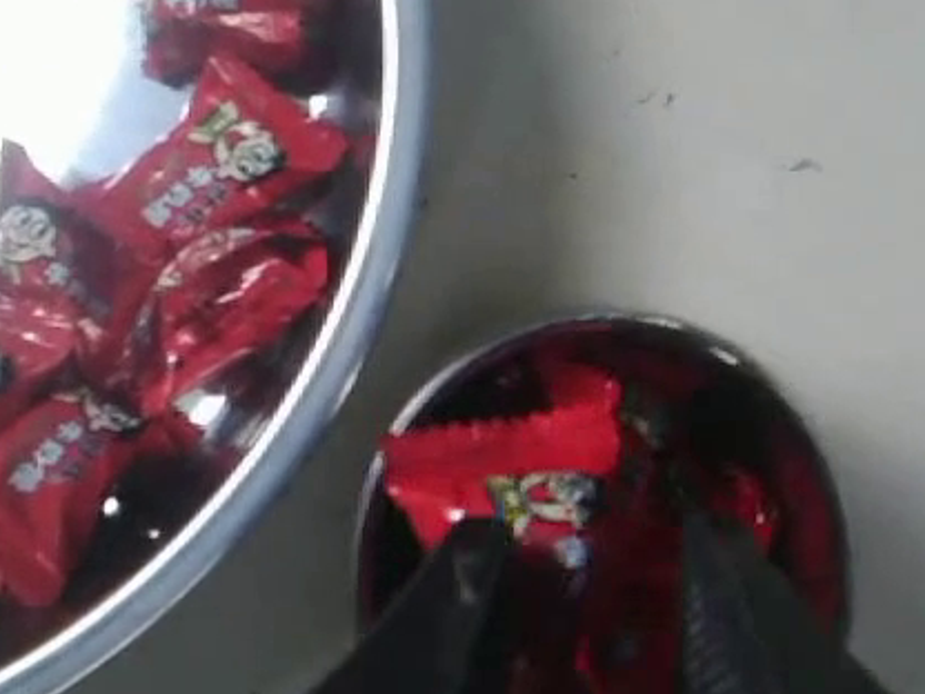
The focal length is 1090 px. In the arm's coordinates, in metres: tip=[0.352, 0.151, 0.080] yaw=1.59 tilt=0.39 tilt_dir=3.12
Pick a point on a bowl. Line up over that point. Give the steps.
Bowl: at (61, 87)
Spot straight below the gripper: (588, 477)
Gap right in the image ≈ -0.103 m
Gap up in the image ≈ 0.073 m
Image right, in the arm's axes = (cos(yaw), sin(yaw)) = (cos(1.59), sin(1.59)) = (-0.019, 1.000)
Image up, in the arm's axes = (-sin(yaw), cos(yaw)) = (-1.000, -0.019)
Move = gap right · image right + gap up · image up = -0.103 · (-0.019, 1.000) + 0.073 · (-1.000, -0.019) = (-0.071, -0.104) m
Goal = tip + move = (0.352, 0.151) + (-0.071, -0.104) = (0.281, 0.047) m
Distance to move = √((-0.071)² + (-0.104)²) = 0.126 m
Lined up before the move (within 0.02 m)? 0.126 ≥ 0.02, so no
